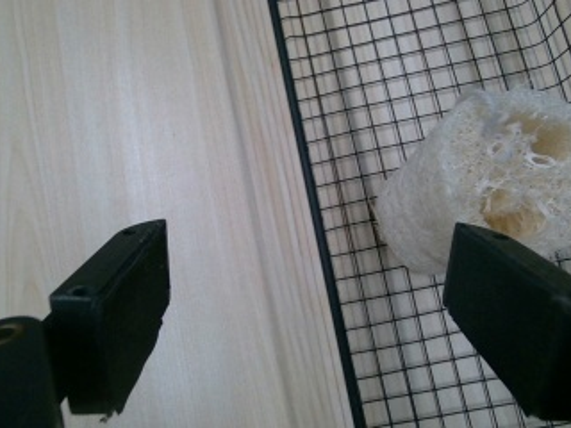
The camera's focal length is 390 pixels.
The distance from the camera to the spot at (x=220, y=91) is 0.23 metres.
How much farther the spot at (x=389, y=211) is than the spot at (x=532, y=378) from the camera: 0.11 metres.
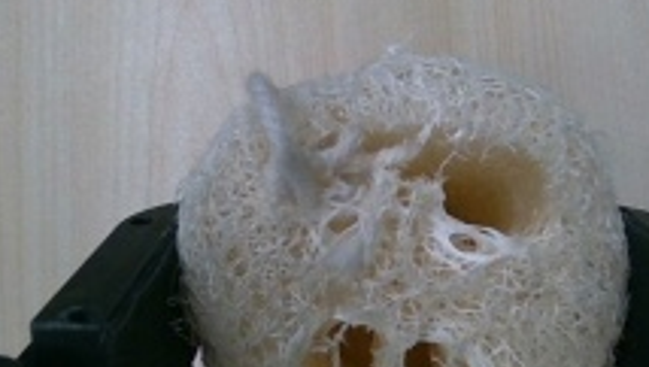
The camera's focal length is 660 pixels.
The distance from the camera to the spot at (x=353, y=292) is 0.07 metres.
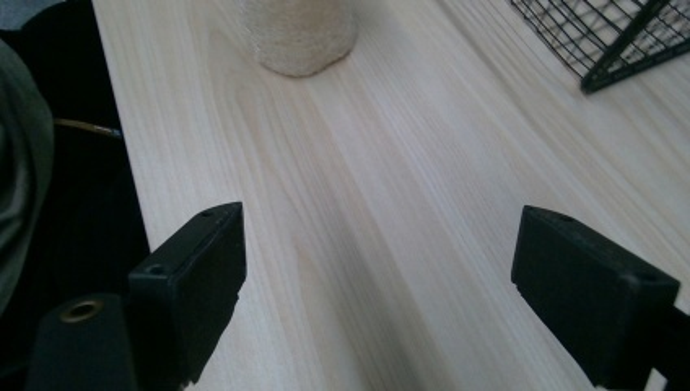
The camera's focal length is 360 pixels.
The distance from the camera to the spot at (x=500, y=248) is 0.17 metres.
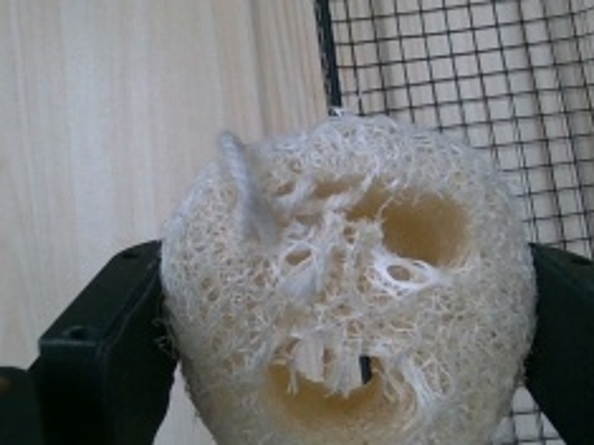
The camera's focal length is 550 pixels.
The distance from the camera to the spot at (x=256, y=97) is 0.29 metres.
